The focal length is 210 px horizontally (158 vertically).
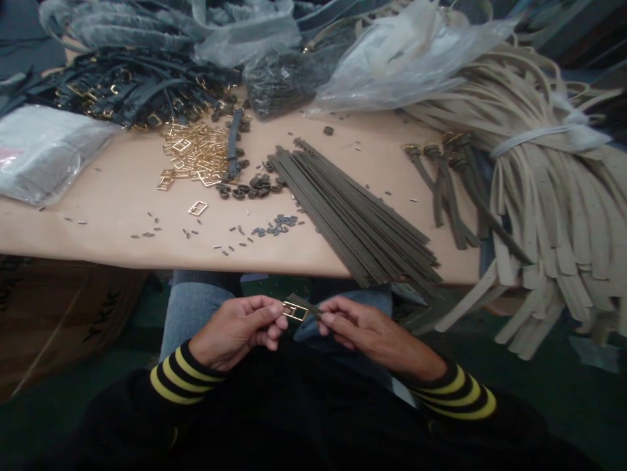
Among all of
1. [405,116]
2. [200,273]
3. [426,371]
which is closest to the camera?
[426,371]

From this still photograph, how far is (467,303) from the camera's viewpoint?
0.324m

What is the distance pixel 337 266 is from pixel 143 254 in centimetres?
26.0

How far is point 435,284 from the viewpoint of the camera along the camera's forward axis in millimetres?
308

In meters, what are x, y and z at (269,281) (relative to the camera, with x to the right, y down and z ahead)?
(-0.211, 0.298, 0.984)

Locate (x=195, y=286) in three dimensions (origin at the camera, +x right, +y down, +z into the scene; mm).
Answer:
(-175, 102, 277)

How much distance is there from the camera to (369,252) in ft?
1.000

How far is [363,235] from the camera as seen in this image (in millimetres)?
317

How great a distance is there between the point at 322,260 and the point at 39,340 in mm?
809

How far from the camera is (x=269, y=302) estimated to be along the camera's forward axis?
9.50 inches

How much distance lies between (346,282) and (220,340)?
0.689 ft

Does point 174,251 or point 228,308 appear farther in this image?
point 174,251

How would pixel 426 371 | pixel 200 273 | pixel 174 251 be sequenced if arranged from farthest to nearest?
pixel 200 273 → pixel 174 251 → pixel 426 371

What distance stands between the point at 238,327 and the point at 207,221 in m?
0.189

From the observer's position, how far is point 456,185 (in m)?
0.409

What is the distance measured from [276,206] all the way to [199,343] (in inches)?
9.63

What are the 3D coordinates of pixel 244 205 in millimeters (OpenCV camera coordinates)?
(-105, -61, 304)

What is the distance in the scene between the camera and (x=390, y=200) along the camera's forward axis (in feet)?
1.195

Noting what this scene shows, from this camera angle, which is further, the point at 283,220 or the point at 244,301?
the point at 283,220

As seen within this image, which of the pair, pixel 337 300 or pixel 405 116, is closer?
pixel 337 300

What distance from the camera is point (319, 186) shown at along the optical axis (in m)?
0.336

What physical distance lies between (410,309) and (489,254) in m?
0.605

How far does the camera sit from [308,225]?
12.22 inches
